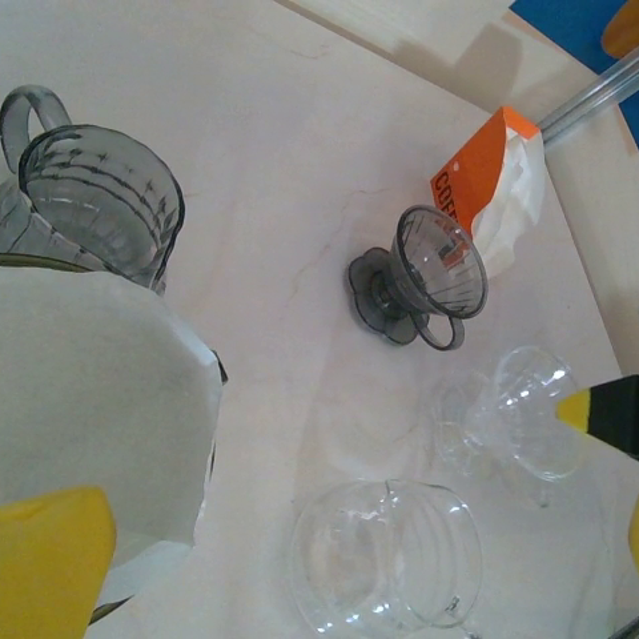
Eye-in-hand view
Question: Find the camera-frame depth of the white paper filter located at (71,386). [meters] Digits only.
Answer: 0.170

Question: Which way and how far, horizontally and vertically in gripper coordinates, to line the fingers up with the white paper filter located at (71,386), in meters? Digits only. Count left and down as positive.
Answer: (0.098, 0.022)

